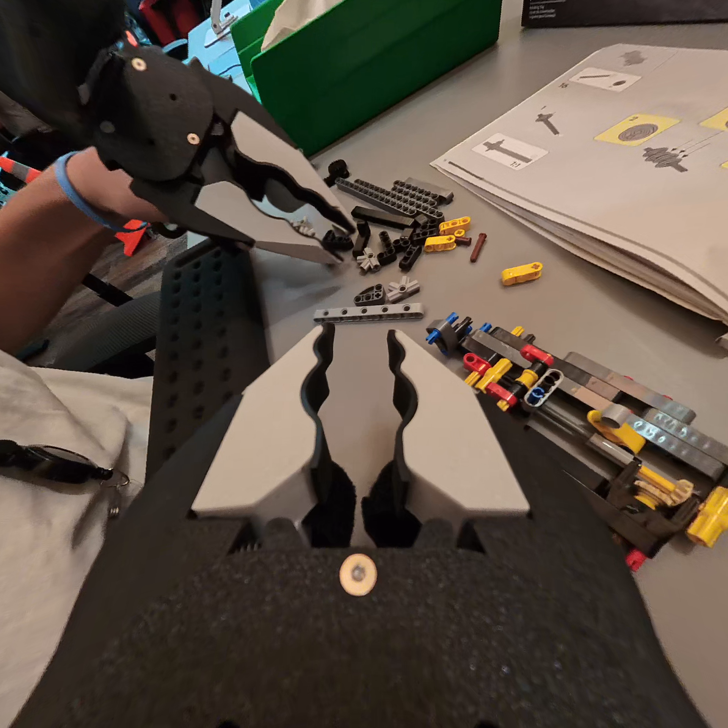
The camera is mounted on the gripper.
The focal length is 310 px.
Along the camera's viewing axis, the spot at (x=685, y=421) is 5 inches out.
As the crow flies, the spot at (x=685, y=421) to the spot at (x=511, y=0) is 22 inches.
Checking the spot at (x=333, y=415) against the spot at (x=368, y=276), the farther from the camera turns out to be the spot at (x=368, y=276).
Looking through the camera, the spot at (x=511, y=0) is about 15 inches away.
Between the spot at (x=710, y=423) and the spot at (x=333, y=415), the distance is 7 inches.
The spot at (x=590, y=27) lies at roughly 12 inches from the camera.
